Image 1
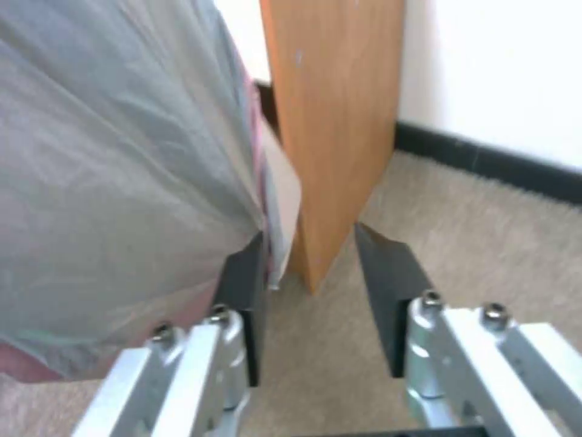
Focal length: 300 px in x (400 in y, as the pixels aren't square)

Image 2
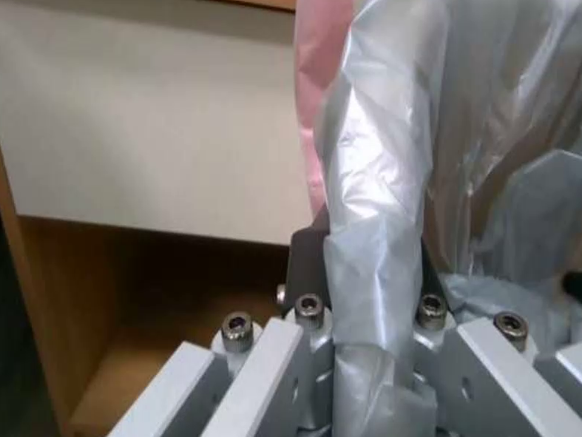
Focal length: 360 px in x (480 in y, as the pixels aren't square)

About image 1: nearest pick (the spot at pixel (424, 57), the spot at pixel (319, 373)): The spot at pixel (319, 373)
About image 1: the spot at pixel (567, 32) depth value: 404 millimeters
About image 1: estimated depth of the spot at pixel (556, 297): 438 millimeters
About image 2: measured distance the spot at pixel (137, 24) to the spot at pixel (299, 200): 148 millimeters
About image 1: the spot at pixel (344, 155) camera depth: 466 millimeters
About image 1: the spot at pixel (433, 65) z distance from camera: 530 millimeters
